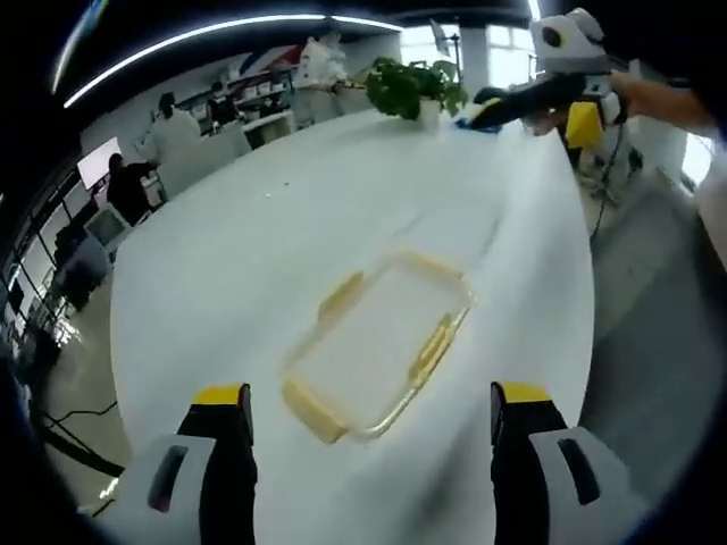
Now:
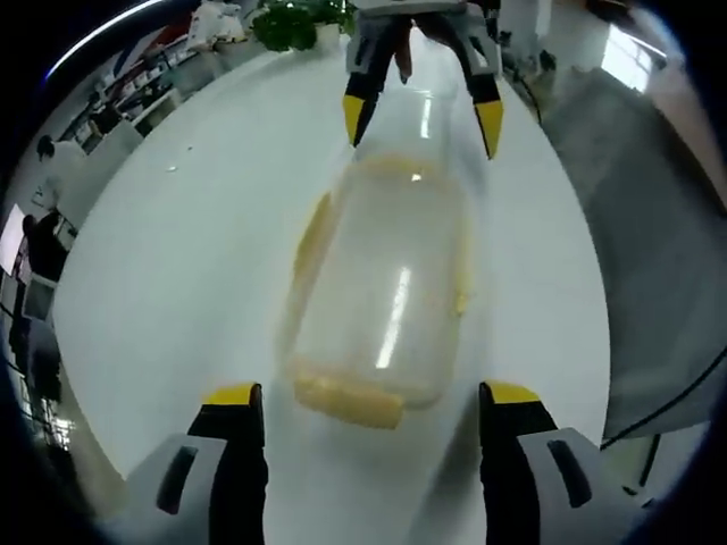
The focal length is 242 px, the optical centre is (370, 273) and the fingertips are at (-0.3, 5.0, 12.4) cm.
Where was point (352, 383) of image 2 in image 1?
[319, 399]
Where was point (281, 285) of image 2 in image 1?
[304, 322]
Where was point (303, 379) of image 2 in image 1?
[289, 383]
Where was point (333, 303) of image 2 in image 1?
[333, 348]
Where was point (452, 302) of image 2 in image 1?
[415, 371]
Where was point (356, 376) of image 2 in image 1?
[324, 396]
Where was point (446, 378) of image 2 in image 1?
[385, 424]
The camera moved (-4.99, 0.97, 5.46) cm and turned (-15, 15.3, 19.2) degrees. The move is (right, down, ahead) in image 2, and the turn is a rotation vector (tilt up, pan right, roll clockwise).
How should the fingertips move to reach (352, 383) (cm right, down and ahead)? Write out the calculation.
Match in image 1: (319, 399)
Lens distortion: large, but it mostly cancels out here
Corrected for the turn = (319, 399) rotated by (15, -15.3, -19.2) degrees = (291, 353)
Parallax in x = 291 - 352 = -61 px
Pixels from centre = 291 - 370 = -79 px
Depth = (focal length * move right - pixels from centre * move ahead) / parallax = (242 * (-4.99) - (-79) * 5.46) / (-61) = (-1207.58 - (-431.34)) / (-61) = -776.24 / (-61) = 12.7 cm
Right of the camera: about -1.0 cm
Down from the camera: about 6.3 cm
From the fingertips = (right, down, depth) - fingertips = (-1.0, 6.3, 12.7) - (-0.3, 5.0, 12.4) = (-0.7, 1.3, 0.3) cm
Between the fingers? maybe
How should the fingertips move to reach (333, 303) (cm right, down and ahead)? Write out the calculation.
Match in image 1: (333, 348)
Lens distortion: small
Corrected for the turn = (333, 348) rotated by (15, -15.3, -19.2) degrees = (285, 305)
Parallax in x = 285 - 333 = -48 px
Pixels from centre = 285 - 370 = -85 px
Depth = (focal length * move right - pixels from centre * move ahead) / parallax = (242 * (-4.99) - (-85) * 5.46) / (-48) = (-1207.58 - (-464.1)) / (-48) = -743.48 / (-48) = 15.5 cm
Right of the camera = (x - centre x) * depth / focal length = (333 - 370) * 15.5 / 242 = -2.4 cm
Down from the camera = (y - centre y) * depth / focal length = (303 - 273) * 15.5 / 242 = 1.9 cm
From the fingertips = (right, down, depth) - fingertips = (-2.4, 1.9, 15.5) - (-0.3, 5.0, 12.4) = (-2.1, -3.1, 3.1) cm
Between the fingers? no
